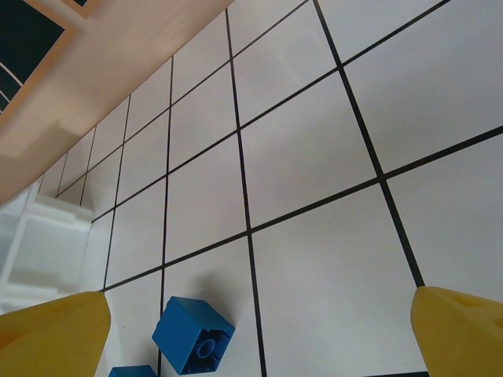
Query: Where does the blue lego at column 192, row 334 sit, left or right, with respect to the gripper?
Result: Left, I think.
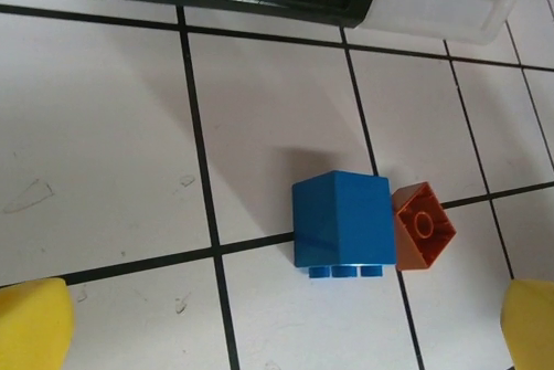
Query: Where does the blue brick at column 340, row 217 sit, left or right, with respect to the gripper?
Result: Right, I think.
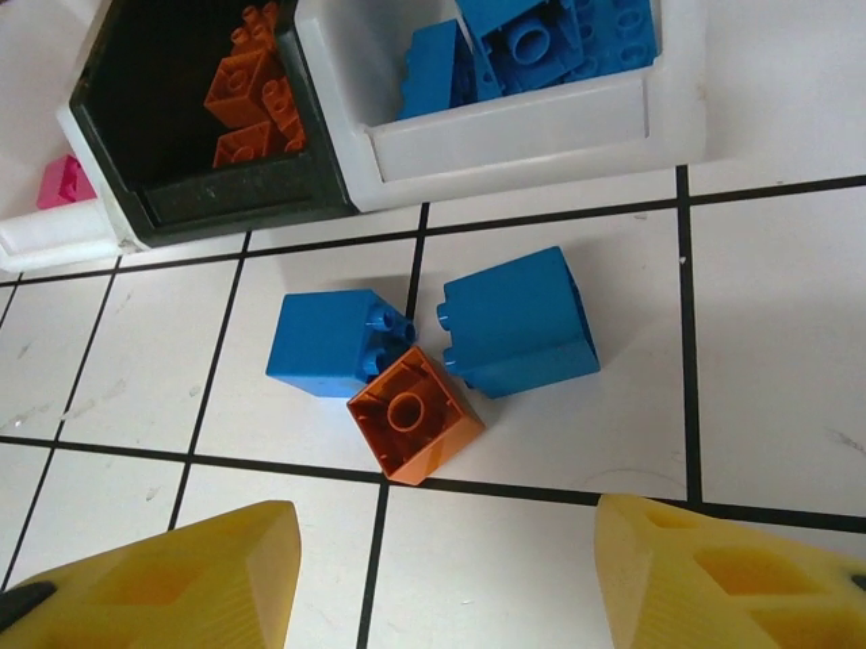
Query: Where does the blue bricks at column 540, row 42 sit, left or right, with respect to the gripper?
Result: Right, I think.
